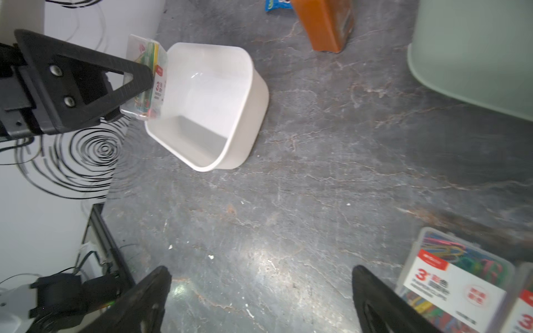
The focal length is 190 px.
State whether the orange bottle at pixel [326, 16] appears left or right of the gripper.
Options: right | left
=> right
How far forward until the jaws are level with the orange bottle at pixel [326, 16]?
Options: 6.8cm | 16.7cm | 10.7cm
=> 16.7cm
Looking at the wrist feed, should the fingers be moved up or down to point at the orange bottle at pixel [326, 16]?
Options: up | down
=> up
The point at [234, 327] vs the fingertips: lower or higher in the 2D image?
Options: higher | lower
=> lower
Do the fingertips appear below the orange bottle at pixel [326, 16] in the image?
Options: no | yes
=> yes
